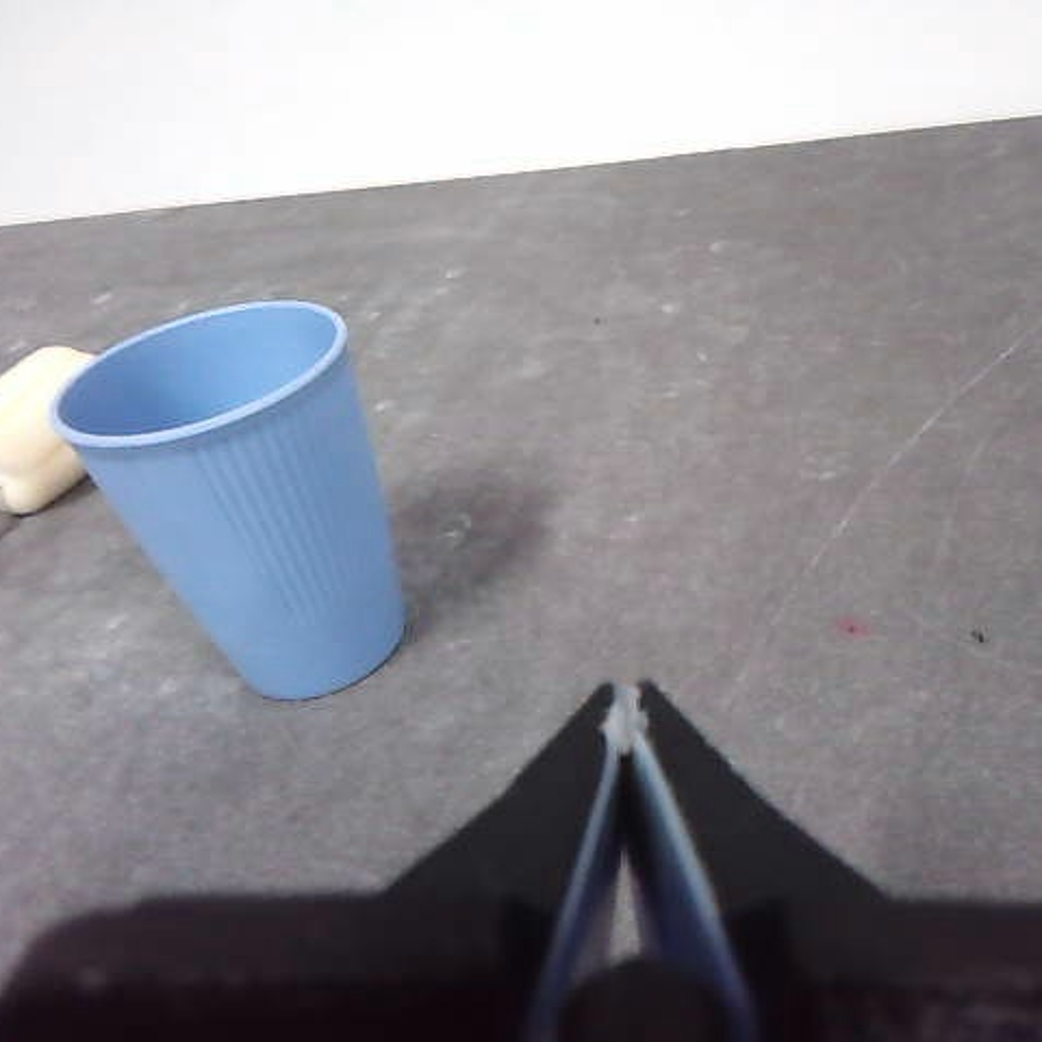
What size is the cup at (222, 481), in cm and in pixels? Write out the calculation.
True size ≈ 12.1 cm
Edges: (186, 318), (270, 695)
Apparent size = sqrt((270 - 186)^2 + (695 - 318)^2) = 386 px
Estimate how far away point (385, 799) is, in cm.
27.4
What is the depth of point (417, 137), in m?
0.741
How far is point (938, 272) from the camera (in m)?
0.490
